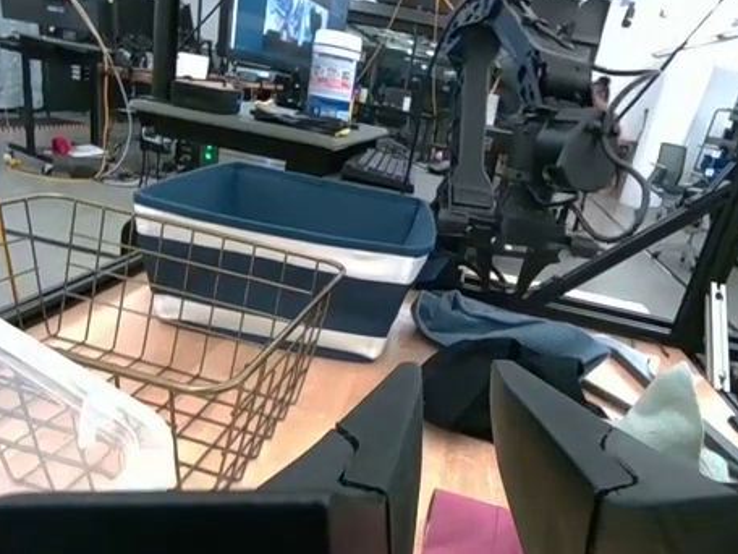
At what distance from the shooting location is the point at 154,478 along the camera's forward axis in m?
0.156

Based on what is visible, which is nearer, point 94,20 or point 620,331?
point 620,331

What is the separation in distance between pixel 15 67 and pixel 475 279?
516.6 centimetres

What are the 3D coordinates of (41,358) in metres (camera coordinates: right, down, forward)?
(-0.120, 0.030, 0.199)

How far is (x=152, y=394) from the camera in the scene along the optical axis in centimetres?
43.5

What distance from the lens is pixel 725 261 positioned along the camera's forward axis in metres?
0.674

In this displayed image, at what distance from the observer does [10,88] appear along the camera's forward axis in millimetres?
4608

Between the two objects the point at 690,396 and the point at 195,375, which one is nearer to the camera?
the point at 690,396

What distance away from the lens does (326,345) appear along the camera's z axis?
21.18 inches

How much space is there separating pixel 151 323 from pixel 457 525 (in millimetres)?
370

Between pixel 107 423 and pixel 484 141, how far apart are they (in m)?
0.632

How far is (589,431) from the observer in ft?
0.232

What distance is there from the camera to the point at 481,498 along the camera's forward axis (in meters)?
0.378

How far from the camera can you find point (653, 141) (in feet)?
15.194

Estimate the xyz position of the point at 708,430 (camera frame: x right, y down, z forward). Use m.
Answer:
(0.339, 0.153, 0.496)

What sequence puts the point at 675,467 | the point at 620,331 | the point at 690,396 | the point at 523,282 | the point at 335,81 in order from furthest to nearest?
1. the point at 335,81
2. the point at 620,331
3. the point at 523,282
4. the point at 690,396
5. the point at 675,467

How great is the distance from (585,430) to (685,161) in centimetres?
528.7

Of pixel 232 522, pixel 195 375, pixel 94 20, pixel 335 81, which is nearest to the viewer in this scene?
pixel 232 522

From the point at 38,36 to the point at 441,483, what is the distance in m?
5.051

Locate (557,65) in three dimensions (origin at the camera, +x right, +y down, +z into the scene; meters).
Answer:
(0.192, -0.215, 0.522)

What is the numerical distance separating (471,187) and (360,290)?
11.82 inches

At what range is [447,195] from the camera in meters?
0.721

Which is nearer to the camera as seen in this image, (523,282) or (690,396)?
(690,396)
